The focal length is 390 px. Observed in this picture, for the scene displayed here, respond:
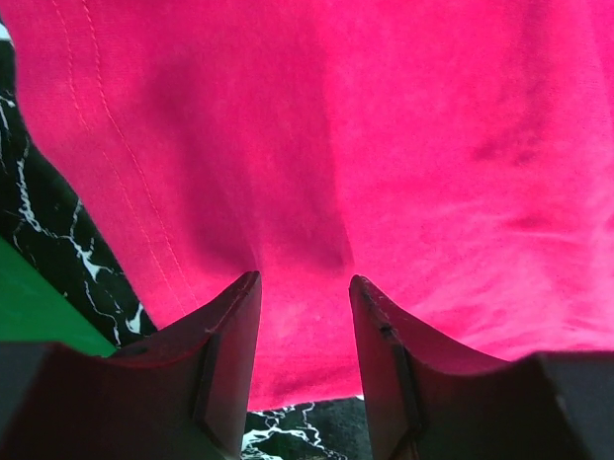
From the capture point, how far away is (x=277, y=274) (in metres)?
0.152

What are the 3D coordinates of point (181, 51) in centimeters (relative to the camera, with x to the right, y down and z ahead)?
(-3.5, -5.0, 10.8)

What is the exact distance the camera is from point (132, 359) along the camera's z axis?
64mm

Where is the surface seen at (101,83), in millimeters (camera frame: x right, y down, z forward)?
(-59, -42, 111)

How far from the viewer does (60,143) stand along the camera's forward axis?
0.388 ft

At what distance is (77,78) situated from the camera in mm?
109

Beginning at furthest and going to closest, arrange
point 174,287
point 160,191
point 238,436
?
1. point 174,287
2. point 160,191
3. point 238,436

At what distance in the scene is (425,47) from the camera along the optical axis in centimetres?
11.3

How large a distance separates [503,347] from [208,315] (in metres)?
0.154

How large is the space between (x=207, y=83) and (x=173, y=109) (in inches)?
0.54

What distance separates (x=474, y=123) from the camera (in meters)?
0.127

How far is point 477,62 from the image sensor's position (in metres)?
0.116

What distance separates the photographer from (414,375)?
0.063m

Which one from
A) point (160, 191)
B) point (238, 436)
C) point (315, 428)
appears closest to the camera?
point (238, 436)

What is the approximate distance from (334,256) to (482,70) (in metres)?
0.081

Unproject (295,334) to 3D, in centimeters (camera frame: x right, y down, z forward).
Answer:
(-0.5, 4.6, 17.1)

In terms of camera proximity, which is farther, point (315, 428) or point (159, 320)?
point (315, 428)

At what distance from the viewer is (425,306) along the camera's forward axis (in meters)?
0.165

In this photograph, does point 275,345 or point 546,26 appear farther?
point 275,345

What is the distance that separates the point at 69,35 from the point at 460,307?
16.8cm

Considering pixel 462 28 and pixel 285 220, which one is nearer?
pixel 462 28

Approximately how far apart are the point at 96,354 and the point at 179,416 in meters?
0.127

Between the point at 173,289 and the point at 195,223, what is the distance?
1.30 inches
